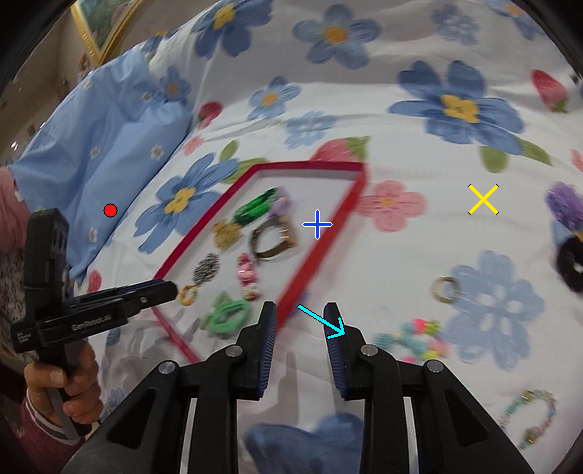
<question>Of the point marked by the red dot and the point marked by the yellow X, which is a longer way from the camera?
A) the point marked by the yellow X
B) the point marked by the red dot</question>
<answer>B)</answer>
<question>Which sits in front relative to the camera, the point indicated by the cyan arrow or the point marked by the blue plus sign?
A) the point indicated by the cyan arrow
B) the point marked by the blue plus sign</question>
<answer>A)</answer>
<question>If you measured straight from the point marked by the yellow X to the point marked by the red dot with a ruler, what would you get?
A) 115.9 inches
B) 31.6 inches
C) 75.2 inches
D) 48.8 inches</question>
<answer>B)</answer>
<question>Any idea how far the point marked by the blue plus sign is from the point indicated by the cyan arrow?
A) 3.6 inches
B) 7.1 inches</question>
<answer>B)</answer>
